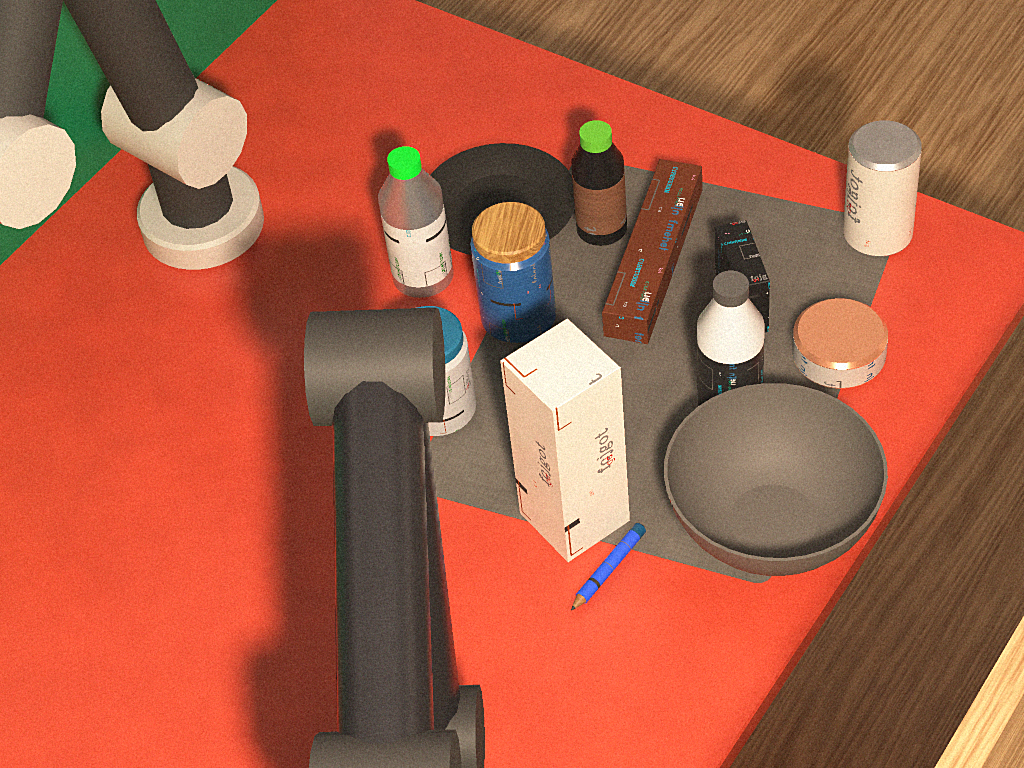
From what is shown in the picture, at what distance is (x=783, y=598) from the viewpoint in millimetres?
1734

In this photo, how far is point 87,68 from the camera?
6.723 ft

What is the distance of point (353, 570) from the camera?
4.016 ft

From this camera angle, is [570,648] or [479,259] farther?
[479,259]

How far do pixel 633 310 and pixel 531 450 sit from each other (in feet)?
0.837

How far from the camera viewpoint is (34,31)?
167.7 centimetres

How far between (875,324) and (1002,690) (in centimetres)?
83.0

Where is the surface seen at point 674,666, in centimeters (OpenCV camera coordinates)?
(13.4, 23.2, 170.1)

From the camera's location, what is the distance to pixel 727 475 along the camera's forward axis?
1.803 metres

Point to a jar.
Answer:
[513, 272]

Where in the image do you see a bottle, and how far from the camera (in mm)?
(415, 226), 1907 mm

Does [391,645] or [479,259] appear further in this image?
[479,259]

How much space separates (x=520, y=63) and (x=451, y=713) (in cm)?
92.1

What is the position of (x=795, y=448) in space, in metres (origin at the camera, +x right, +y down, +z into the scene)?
(0.247, 0.056, 1.804)

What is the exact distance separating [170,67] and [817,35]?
152.5cm

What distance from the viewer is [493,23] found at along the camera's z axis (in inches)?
127.10

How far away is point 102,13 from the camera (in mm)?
1772

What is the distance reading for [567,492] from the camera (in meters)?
1.701

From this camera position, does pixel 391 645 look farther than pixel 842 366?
No
